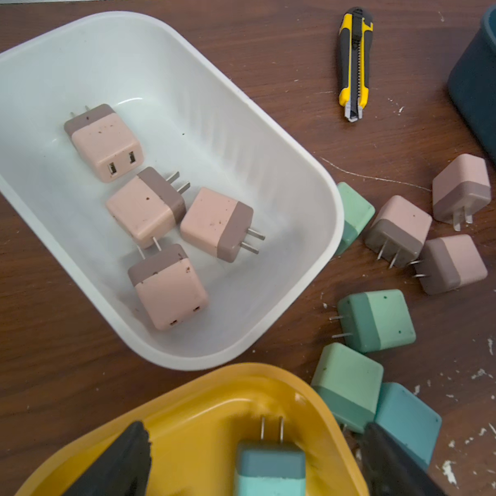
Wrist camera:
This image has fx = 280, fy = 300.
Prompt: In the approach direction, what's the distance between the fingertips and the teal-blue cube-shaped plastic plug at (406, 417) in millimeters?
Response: about 63 millimeters

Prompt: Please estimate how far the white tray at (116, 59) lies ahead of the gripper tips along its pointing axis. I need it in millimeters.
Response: about 223 millimeters

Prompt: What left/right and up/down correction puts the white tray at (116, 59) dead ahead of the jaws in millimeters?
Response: left 113 millimeters, then up 131 millimeters

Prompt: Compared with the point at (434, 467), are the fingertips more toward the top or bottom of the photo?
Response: top

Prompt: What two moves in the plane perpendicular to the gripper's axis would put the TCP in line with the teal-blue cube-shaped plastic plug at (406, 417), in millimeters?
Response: right 105 millimeters, then down 80 millimeters

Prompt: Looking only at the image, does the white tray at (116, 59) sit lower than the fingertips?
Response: no

